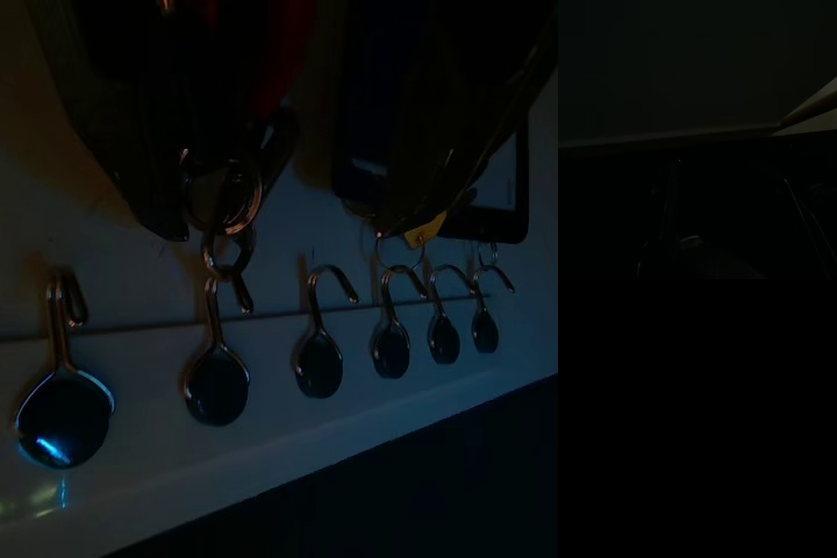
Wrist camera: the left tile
point x=134, y=396 distance from lens = 11.2 cm
point x=102, y=401 distance to camera = 10.2 cm
which farther point x=167, y=406 or point x=339, y=209 = Point x=339, y=209
spatial distance point x=366, y=347 to point x=219, y=365 = 6.8 cm
closest between point x=366, y=347 and point x=219, y=365 = Point x=219, y=365
